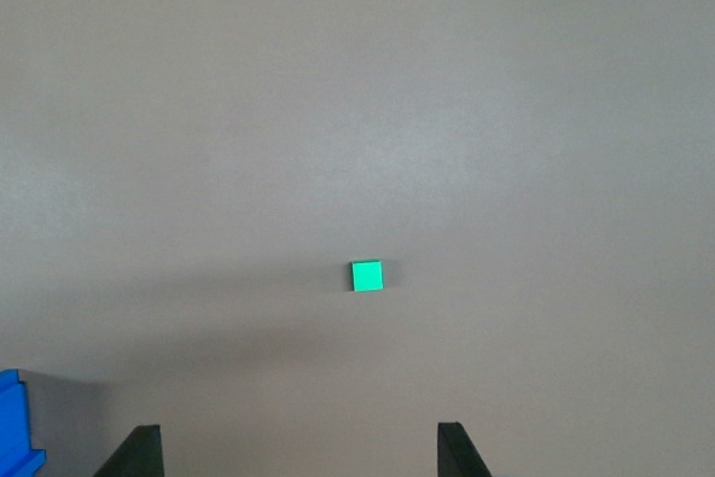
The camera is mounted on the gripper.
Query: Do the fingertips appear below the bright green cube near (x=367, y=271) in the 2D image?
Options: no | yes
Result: yes
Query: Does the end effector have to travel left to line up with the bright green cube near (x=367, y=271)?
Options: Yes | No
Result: No
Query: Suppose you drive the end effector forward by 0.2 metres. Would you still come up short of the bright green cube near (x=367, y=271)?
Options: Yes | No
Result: Yes
